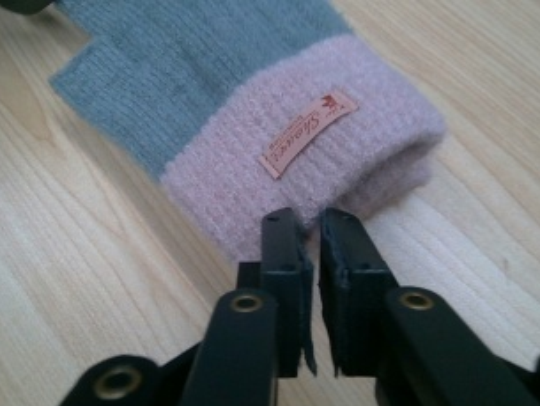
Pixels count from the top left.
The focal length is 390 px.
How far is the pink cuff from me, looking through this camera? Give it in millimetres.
around 92 mm
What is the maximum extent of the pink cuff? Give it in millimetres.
around 67 mm
